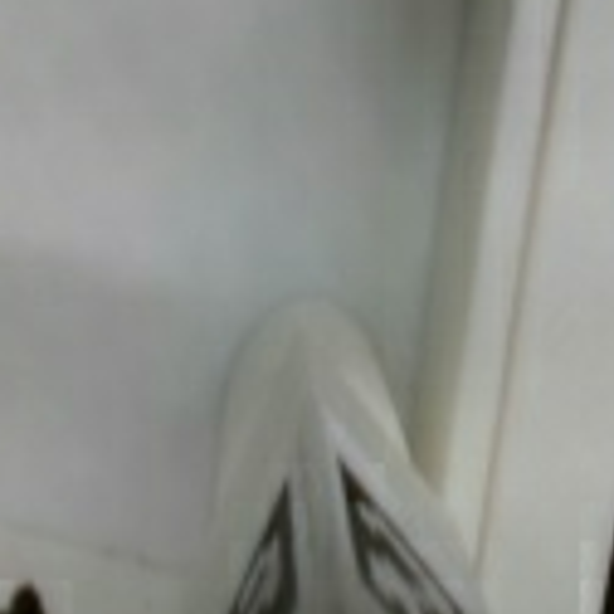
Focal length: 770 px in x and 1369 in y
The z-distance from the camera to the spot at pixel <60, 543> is 5.8 inches.
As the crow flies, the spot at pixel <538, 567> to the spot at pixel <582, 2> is 2.0 inches.
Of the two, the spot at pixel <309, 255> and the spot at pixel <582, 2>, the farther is the spot at pixel <309, 255>.
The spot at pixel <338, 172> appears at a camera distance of 5.5 inches.
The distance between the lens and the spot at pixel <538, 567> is 4.9 inches.
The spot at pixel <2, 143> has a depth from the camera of 5.4 inches.
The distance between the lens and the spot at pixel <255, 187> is 5.5 inches.
